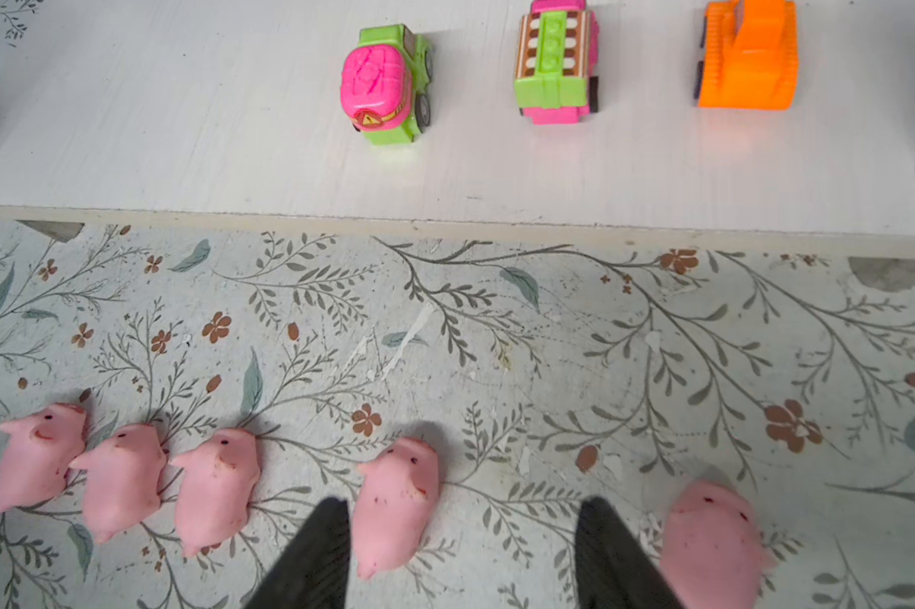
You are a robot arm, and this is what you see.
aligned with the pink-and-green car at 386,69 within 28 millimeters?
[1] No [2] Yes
1
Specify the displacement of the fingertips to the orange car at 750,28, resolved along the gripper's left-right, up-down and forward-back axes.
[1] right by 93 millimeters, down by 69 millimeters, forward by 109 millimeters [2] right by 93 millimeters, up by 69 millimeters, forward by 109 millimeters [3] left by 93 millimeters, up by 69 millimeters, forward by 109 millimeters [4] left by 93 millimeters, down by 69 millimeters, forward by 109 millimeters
2
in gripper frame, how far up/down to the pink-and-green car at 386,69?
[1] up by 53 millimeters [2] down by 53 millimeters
1
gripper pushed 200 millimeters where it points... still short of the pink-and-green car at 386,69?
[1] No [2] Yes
1
